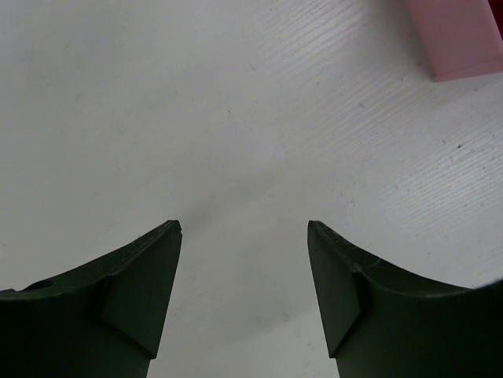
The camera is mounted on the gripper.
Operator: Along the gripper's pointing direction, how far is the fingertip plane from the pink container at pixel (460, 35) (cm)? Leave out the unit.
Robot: 7.9
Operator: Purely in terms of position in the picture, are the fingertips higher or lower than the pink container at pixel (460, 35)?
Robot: lower
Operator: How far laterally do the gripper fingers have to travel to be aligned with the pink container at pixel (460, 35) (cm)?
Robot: right by 11.1
